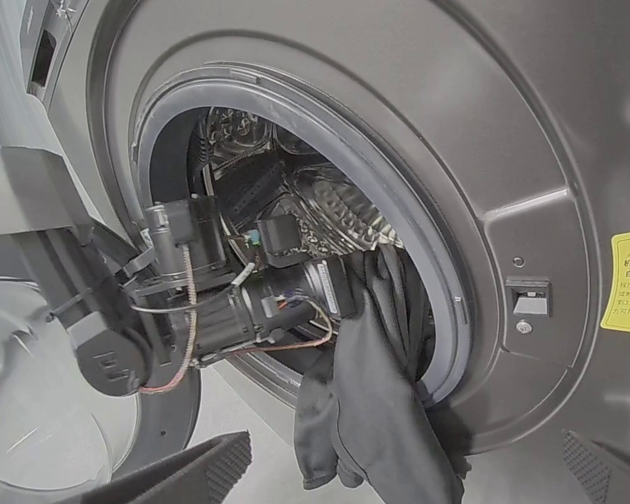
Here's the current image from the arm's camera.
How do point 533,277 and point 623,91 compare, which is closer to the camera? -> Point 623,91.
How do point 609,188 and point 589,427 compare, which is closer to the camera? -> Point 609,188.
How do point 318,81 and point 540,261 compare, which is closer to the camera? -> Point 540,261.
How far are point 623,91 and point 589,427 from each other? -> 207 mm.
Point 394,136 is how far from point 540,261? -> 87 mm.
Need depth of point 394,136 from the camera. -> 140 mm.
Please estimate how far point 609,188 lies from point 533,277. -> 58 mm.
